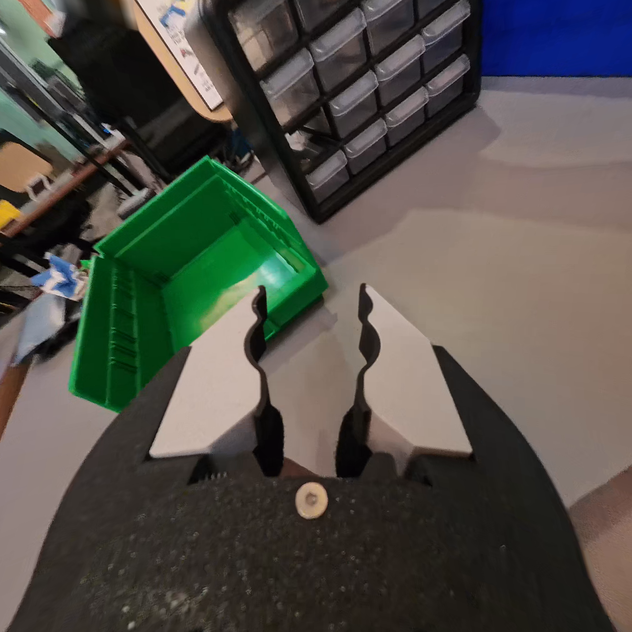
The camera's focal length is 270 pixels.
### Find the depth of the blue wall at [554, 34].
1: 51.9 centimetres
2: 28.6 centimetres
2: 28.6 centimetres

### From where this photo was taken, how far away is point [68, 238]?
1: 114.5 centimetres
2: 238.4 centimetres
2: 238.4 centimetres

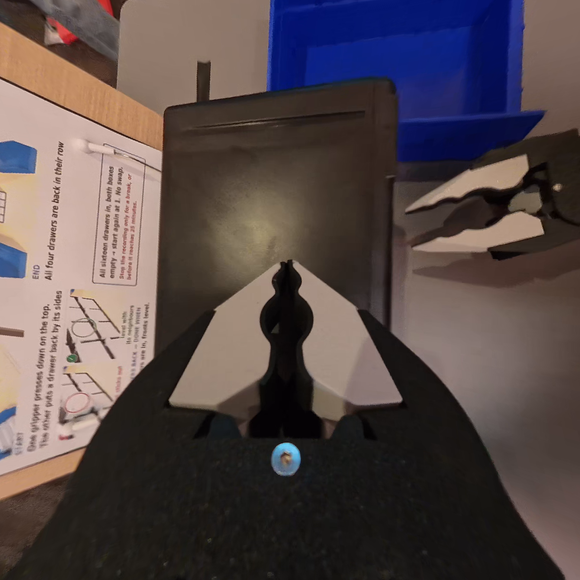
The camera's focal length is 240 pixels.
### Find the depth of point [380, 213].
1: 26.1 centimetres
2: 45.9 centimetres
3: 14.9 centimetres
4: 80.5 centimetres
3: 14.9 centimetres

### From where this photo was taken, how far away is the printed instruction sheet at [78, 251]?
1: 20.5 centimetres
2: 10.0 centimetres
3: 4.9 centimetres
1: 20.5 centimetres

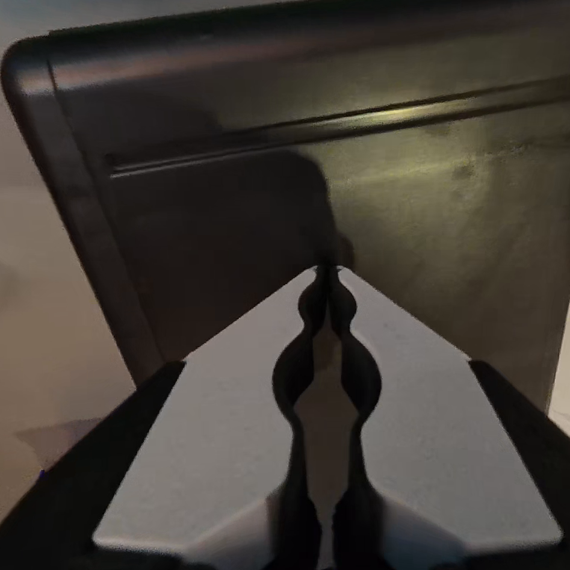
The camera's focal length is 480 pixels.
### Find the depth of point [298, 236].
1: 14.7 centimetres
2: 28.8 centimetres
1: 14.7 centimetres

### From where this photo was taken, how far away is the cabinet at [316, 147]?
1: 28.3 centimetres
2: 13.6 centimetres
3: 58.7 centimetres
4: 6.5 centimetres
2: 13.6 centimetres

